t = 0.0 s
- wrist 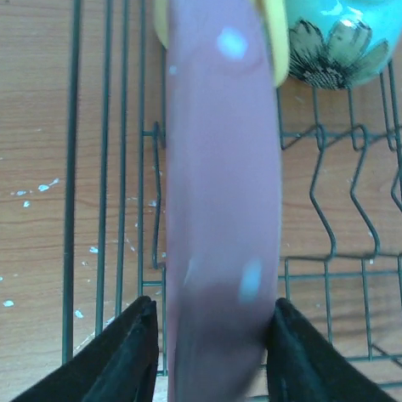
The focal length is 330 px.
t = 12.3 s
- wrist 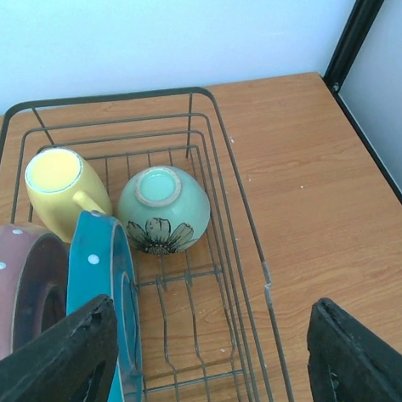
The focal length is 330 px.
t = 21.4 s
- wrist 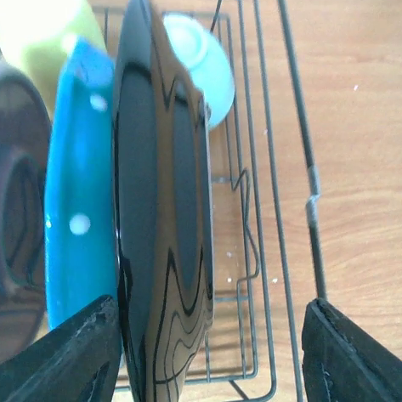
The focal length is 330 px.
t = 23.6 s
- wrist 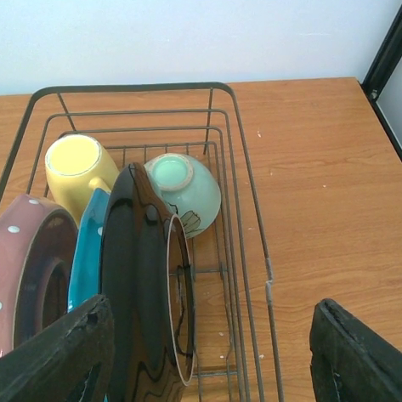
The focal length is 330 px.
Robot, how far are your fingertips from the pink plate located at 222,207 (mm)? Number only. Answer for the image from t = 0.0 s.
32

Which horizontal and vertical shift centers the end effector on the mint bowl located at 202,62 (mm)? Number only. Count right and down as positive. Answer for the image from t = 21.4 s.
(-10, -44)

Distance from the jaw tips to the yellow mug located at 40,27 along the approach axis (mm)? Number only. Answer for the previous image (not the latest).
175

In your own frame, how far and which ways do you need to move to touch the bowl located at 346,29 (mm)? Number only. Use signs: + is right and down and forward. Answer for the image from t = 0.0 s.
(+88, -70, +180)

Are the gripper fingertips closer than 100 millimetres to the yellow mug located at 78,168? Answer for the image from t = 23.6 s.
No.

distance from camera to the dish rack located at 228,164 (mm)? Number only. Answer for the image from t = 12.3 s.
506

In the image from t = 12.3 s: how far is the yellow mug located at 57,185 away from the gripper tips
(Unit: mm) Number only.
278

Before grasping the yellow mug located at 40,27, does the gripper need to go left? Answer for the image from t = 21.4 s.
Yes.

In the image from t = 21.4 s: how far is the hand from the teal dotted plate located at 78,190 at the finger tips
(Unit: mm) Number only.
55

